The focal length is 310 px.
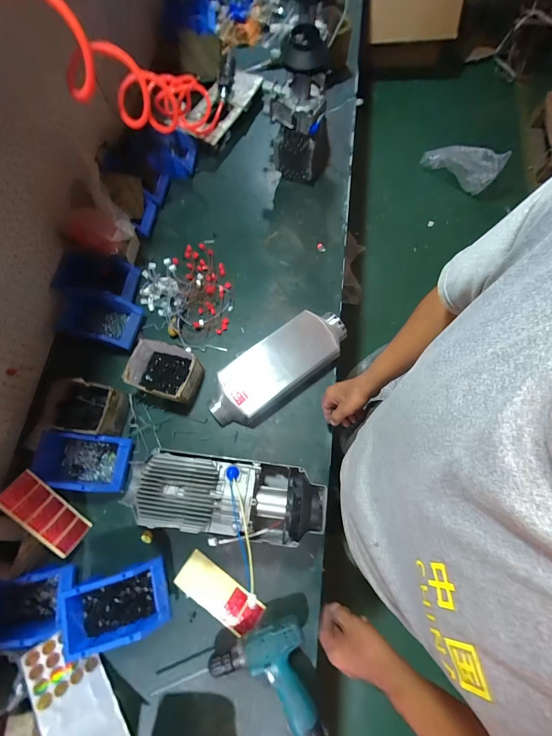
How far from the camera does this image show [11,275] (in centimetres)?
68.7

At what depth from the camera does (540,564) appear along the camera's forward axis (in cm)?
15.6

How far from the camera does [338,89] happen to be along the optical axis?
118.5 centimetres

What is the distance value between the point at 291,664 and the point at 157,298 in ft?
2.907

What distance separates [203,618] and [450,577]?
63.0 centimetres

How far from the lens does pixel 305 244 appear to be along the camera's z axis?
3.033 feet

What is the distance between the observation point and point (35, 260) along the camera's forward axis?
746 millimetres

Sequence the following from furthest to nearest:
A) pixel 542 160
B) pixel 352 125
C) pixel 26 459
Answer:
pixel 542 160 → pixel 352 125 → pixel 26 459

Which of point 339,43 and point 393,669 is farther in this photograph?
point 339,43

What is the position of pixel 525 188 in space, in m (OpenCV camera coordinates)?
(1.486, -1.066, 1.828)

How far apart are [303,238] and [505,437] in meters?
0.874

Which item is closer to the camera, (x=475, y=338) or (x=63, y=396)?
(x=475, y=338)

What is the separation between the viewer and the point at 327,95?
115.6 centimetres

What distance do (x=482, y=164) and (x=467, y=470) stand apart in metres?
2.212

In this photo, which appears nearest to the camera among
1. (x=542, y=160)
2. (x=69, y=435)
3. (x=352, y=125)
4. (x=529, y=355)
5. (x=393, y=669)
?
(x=529, y=355)

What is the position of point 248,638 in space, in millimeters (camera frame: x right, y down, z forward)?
(-53, 519, 590)

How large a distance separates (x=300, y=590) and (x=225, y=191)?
1.106 m

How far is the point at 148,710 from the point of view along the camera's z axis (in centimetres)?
58.3

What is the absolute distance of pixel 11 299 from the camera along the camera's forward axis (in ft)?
2.257

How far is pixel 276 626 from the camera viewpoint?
23.51 inches

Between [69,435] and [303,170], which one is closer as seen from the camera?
[69,435]

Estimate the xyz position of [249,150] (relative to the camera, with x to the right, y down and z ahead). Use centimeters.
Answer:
(-8.7, -73.1, 103.0)

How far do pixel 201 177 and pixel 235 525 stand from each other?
3.306ft
